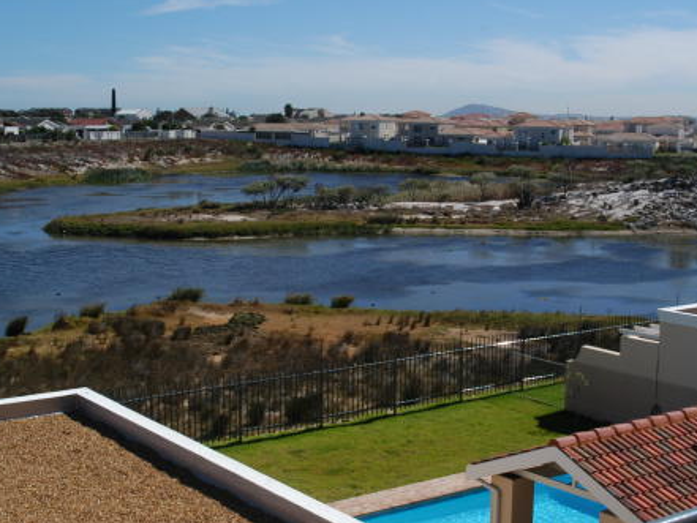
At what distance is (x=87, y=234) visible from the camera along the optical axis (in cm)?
5923

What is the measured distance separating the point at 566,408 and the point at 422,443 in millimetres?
3689

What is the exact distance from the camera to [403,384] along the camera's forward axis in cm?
2251

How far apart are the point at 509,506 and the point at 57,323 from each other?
24720mm

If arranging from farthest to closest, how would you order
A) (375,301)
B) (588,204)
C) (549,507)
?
(588,204) > (375,301) > (549,507)

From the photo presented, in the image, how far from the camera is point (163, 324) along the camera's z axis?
31.7 metres

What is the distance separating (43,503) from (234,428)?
11163 millimetres

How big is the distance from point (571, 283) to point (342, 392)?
24.4 metres

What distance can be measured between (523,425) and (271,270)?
28782 millimetres

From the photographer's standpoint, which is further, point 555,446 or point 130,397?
point 130,397

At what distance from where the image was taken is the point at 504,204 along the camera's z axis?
7597cm

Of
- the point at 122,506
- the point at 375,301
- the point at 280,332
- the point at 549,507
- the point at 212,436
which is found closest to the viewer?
the point at 122,506

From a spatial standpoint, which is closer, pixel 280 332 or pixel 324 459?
pixel 324 459

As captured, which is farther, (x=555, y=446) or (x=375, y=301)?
(x=375, y=301)

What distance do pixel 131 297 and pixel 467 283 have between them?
13900 millimetres

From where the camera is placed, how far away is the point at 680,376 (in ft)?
61.0

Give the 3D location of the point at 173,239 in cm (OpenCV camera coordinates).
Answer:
(-984, -124, 5857)

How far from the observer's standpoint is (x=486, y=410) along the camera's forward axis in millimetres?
21244

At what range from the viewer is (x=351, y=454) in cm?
1837

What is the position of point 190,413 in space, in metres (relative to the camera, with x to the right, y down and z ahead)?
(-3.03, 2.92, 19.96)

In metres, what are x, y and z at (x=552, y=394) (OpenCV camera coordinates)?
(4.45, 2.90, 22.49)

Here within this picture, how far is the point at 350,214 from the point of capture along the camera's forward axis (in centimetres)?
6999

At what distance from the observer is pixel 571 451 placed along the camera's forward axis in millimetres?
9436
